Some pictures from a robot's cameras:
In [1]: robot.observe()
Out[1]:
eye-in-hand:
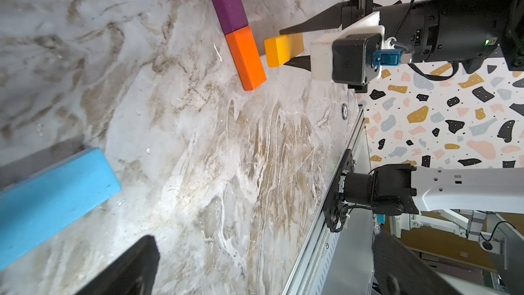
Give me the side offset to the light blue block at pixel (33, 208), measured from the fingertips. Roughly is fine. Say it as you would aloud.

Left eleven centimetres

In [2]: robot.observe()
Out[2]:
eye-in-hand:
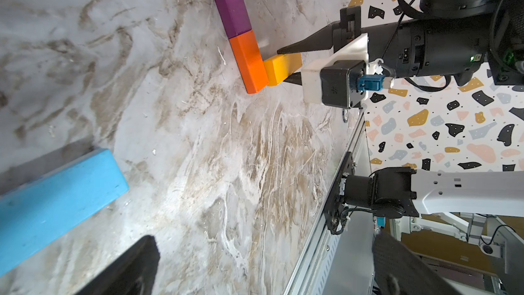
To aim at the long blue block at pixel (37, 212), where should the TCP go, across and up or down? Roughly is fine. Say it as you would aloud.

Left eleven centimetres / up zero centimetres

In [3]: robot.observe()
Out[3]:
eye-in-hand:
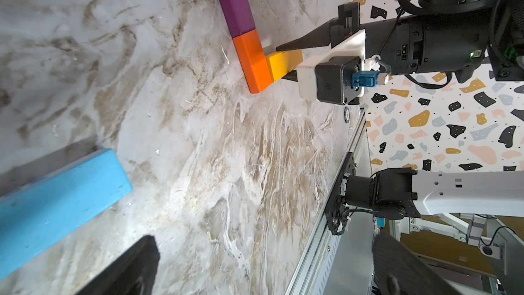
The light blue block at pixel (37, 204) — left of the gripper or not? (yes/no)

Yes

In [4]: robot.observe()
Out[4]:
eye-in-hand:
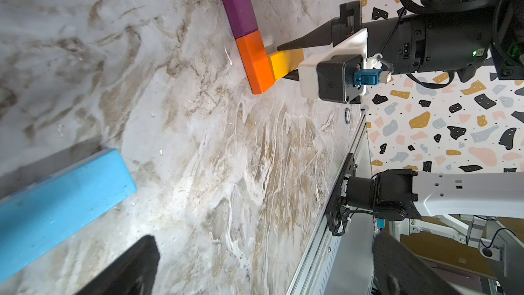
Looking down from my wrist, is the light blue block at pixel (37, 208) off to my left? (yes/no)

Yes

